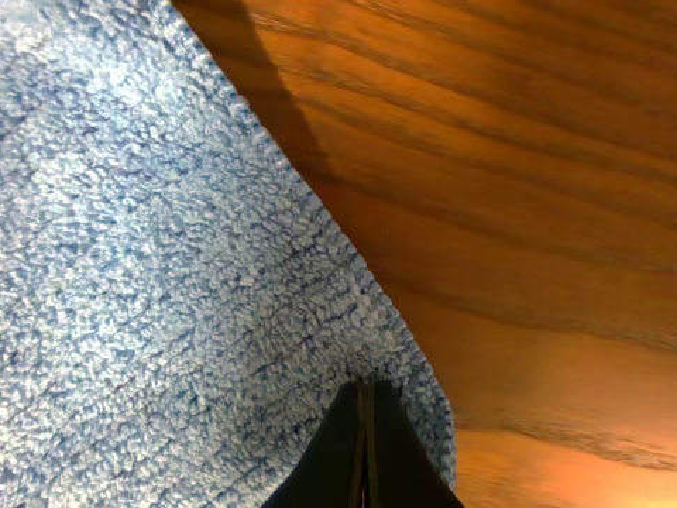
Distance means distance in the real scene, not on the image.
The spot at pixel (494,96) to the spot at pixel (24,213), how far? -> 9.0cm
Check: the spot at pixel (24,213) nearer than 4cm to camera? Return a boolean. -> false
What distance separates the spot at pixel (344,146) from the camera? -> 8.7cm
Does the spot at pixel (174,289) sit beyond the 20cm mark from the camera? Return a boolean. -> false
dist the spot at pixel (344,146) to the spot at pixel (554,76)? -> 4.4cm
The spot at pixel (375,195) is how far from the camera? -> 8.9cm
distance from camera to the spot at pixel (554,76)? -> 8.7cm
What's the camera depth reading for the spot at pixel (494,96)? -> 8.7cm
